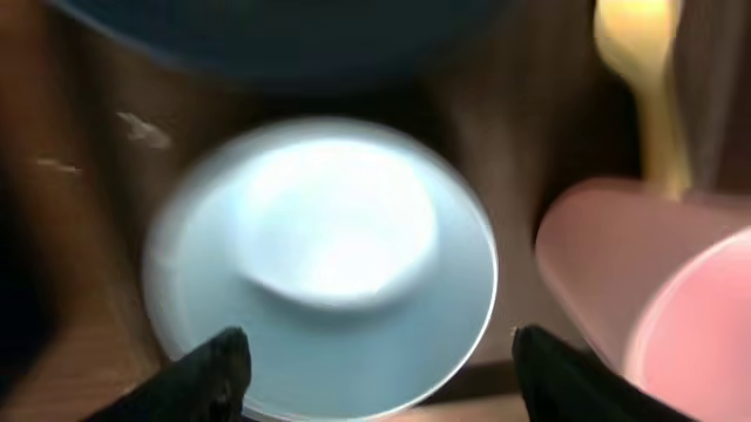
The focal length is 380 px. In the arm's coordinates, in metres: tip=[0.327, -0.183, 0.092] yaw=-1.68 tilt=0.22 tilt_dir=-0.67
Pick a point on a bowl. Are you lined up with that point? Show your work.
Bowl: pixel (323, 258)
Going straight down, the gripper lands at: (354, 229)
Error right in the picture ≈ -0.015 m
Error up in the picture ≈ -0.015 m
Picture right, in the arm's axes = (cos(yaw), sin(yaw)) = (cos(-1.68), sin(-1.68)) = (-0.109, -0.994)
Picture up, in the arm's axes = (-sin(yaw), cos(yaw)) = (0.994, -0.109)
Move = error right · picture right + error up · picture up = -0.015 · (-0.109, -0.994) + (-0.015) · (0.994, -0.109) = (-0.013, 0.017) m
Goal = tip + move = (0.327, -0.183) + (-0.013, 0.017) = (0.314, -0.166) m
Distance to move = √((-0.013)² + 0.017²) = 0.021 m
Lined up (within 0.02 m)? 0.021 ≥ 0.02, so no
